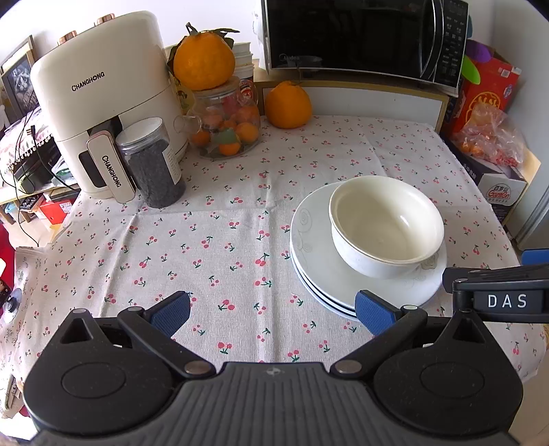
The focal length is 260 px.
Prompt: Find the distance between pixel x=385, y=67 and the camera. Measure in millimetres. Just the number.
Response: 420

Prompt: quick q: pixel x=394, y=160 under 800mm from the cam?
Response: yes

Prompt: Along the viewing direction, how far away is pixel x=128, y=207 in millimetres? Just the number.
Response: 371

